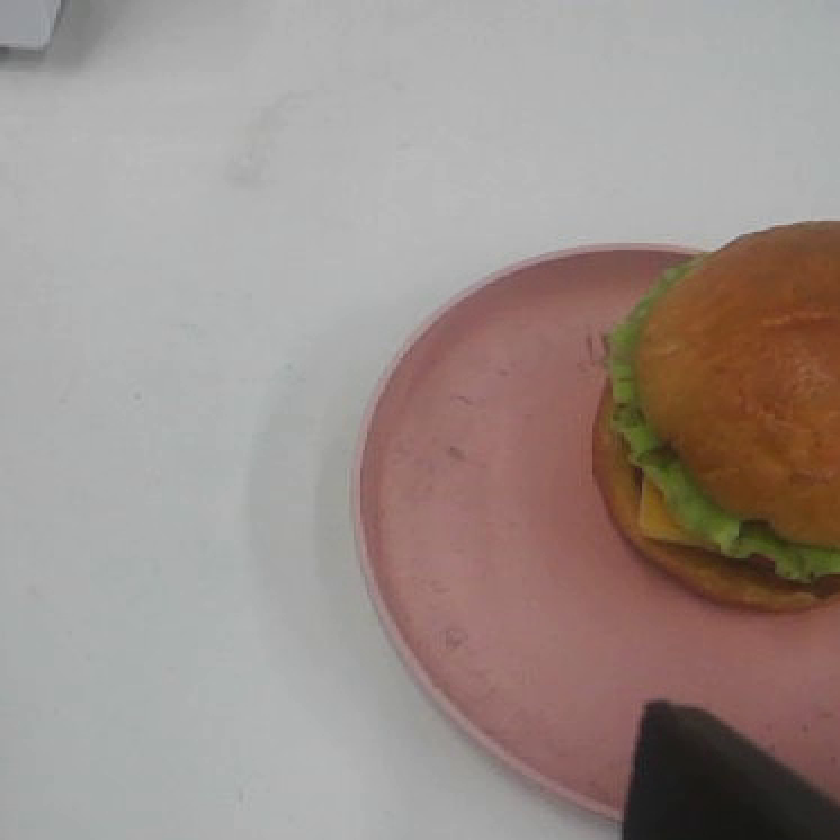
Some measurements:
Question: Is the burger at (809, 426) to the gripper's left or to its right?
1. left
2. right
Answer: 2. right

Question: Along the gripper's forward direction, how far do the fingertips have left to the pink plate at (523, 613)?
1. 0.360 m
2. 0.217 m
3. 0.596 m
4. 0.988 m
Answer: 2. 0.217 m

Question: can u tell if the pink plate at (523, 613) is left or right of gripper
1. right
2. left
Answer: 1. right

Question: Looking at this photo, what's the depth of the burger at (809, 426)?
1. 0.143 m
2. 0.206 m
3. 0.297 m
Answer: 3. 0.297 m

